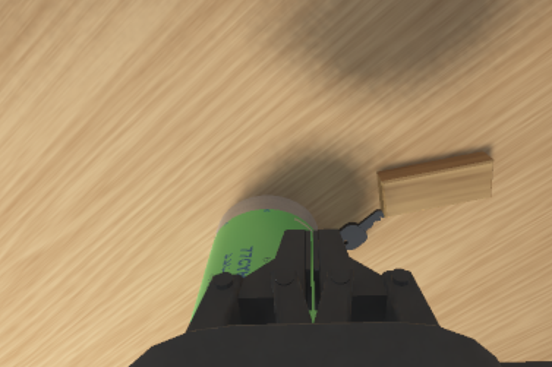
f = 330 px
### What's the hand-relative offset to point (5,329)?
left 0.224 metres, down 0.144 metres, forward 0.084 metres

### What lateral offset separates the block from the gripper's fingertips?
right 0.074 metres

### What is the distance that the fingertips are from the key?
0.120 metres

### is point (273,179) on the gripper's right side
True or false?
false

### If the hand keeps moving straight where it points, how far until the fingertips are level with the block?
0.085 metres

